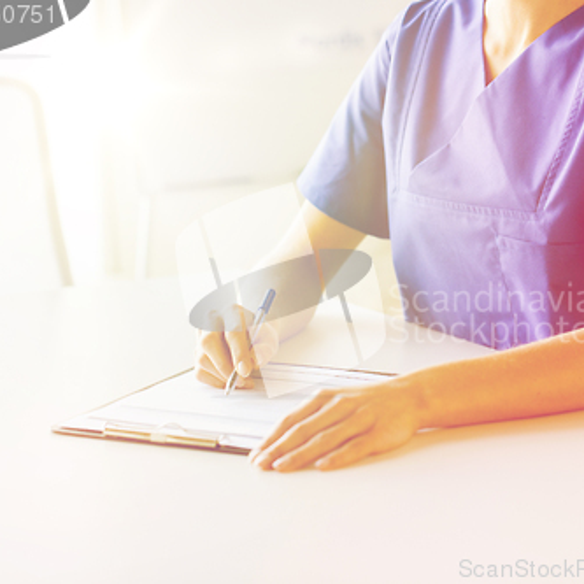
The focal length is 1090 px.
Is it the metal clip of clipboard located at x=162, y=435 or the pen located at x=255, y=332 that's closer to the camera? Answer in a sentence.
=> Comparing the metal clip of clipboard located at x=162, y=435 with the pen located at x=255, y=332, the nearer to the camera is the metal clip of clipboard.
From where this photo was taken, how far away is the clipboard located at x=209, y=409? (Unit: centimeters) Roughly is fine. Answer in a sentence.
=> The clipboard located at x=209, y=409 sits 97 centimeters from the camera.
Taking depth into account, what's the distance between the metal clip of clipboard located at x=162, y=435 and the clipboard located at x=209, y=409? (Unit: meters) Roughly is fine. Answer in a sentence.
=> The straight-line distance between the metal clip of clipboard located at x=162, y=435 and the clipboard located at x=209, y=409 is 0.07 meters.
